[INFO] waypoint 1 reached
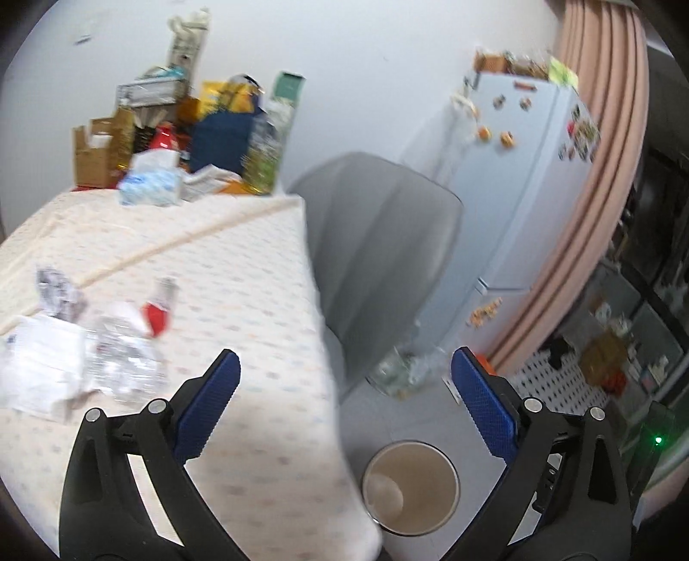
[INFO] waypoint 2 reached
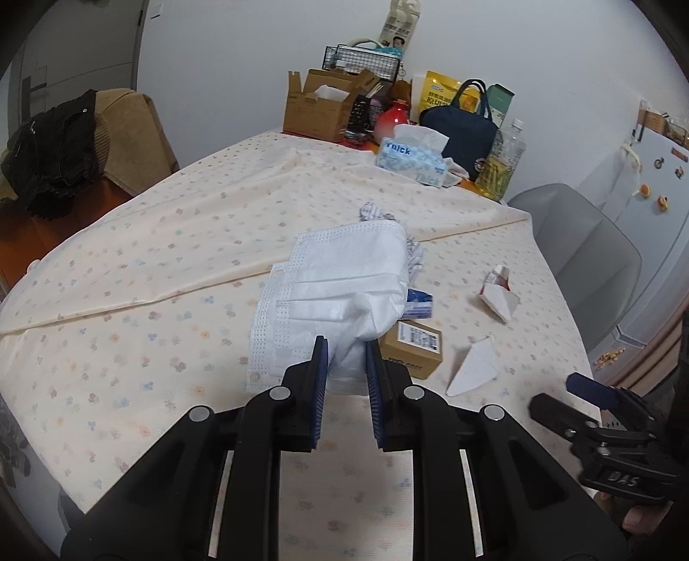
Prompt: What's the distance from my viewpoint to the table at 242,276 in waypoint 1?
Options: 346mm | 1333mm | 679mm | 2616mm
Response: 346mm

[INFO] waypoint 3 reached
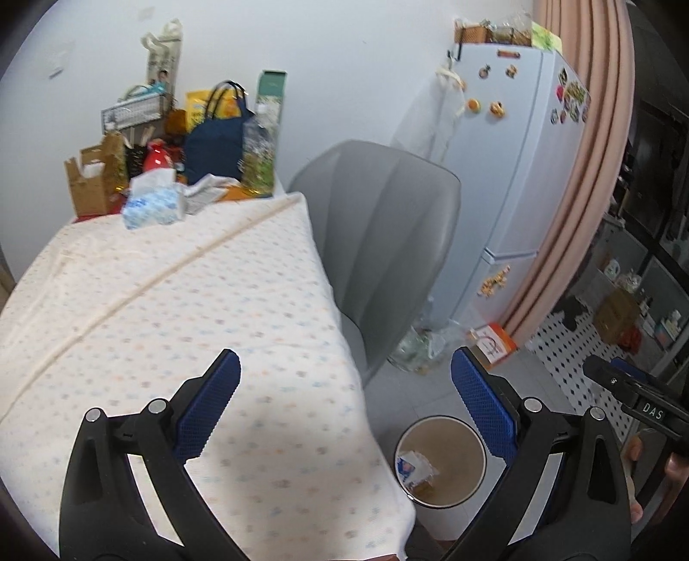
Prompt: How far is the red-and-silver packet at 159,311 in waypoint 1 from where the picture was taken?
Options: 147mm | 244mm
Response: 244mm

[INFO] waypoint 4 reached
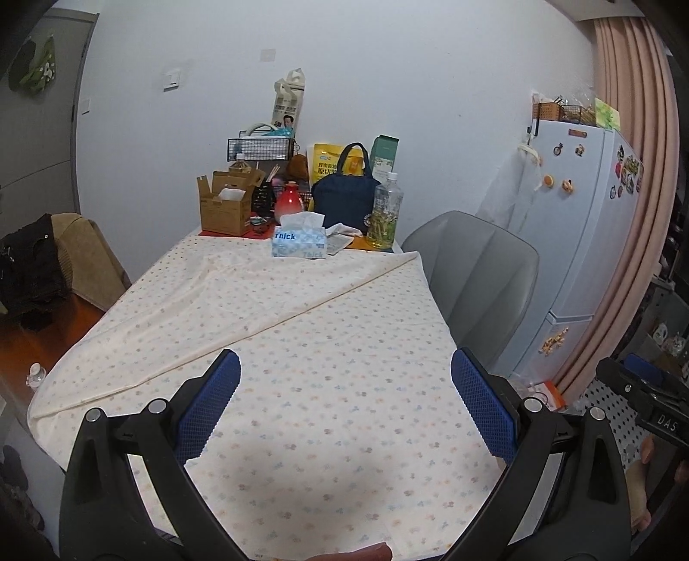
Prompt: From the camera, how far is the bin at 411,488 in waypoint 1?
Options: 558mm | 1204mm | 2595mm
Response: 558mm

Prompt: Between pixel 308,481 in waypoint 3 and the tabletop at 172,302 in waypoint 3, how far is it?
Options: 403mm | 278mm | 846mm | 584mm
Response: 278mm

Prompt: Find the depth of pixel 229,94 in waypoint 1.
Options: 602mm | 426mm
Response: 602mm

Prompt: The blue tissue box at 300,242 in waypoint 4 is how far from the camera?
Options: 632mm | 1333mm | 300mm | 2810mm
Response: 632mm

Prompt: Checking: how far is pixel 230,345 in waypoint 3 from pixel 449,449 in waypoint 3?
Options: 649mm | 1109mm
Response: 649mm

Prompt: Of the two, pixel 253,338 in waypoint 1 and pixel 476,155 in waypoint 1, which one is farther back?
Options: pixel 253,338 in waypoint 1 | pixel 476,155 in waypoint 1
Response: pixel 476,155 in waypoint 1

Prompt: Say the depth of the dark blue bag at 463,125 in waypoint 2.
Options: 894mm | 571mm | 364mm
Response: 571mm

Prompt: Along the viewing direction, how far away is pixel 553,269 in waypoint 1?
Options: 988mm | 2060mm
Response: 988mm

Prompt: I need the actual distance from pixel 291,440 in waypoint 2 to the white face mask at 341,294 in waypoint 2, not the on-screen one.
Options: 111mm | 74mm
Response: 74mm

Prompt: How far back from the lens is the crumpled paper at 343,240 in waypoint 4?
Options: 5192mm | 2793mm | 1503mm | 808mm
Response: 808mm

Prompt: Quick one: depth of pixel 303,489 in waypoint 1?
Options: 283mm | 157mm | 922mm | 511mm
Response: 157mm

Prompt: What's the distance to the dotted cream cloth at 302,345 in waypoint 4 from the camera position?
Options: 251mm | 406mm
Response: 406mm

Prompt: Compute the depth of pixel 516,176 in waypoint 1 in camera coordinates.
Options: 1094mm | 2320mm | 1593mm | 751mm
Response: 751mm

